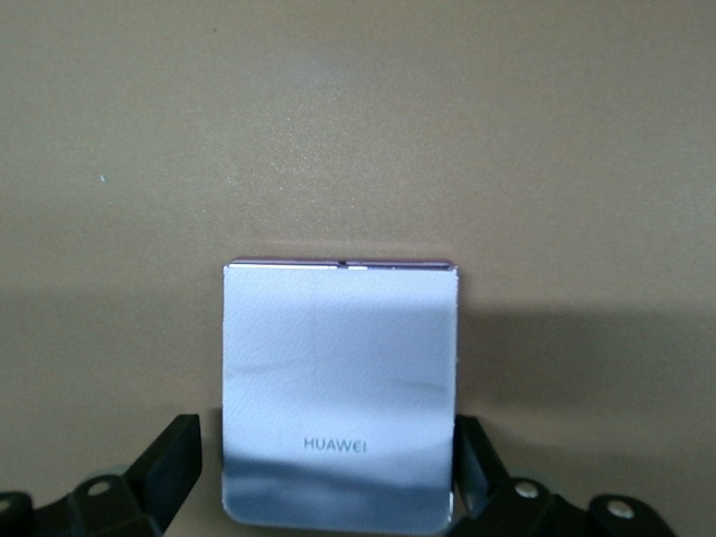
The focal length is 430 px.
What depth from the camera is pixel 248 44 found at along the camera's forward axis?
15.4 cm

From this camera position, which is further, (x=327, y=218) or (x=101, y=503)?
(x=327, y=218)

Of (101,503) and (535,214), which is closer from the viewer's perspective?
(101,503)

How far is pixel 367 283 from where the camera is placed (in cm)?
13.2

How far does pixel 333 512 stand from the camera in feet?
0.439

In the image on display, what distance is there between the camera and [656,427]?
0.140m

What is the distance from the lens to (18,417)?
0.167m

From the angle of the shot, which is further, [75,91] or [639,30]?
[75,91]

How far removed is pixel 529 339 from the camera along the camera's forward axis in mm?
144

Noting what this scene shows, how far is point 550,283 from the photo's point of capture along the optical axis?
0.470ft

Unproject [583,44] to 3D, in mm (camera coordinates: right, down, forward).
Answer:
(73, -74, 141)

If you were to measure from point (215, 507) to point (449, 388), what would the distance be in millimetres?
99

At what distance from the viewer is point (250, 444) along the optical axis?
0.136 meters

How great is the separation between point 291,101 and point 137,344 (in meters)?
0.106

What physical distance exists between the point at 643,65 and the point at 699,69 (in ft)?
0.054

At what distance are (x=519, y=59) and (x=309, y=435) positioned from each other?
5.51 inches

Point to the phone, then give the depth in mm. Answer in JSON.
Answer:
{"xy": [340, 392], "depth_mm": 133}

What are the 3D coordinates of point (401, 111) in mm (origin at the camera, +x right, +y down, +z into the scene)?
(14, -54, 148)
